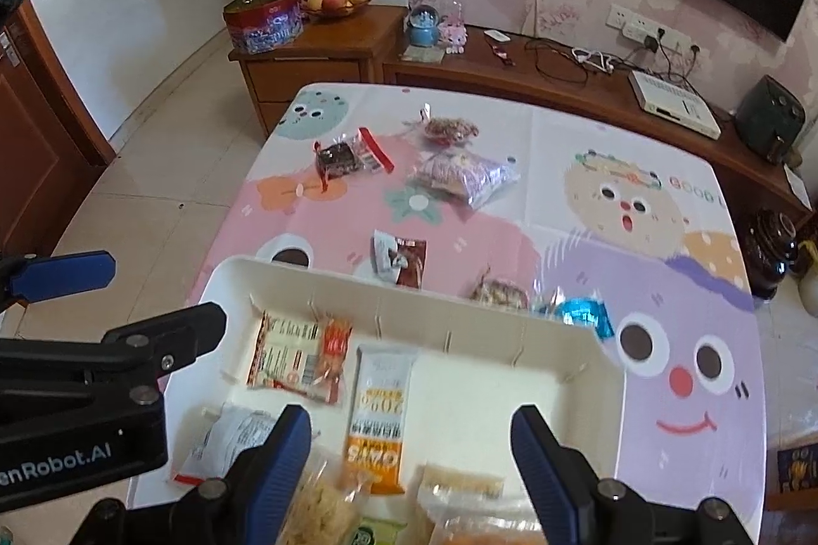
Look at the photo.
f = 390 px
Side to side, the width of the oat bar at 378,414 is about 44 mm.
distance from the tray at 591,382 to the oat bar at 378,414 is roughly 170 mm
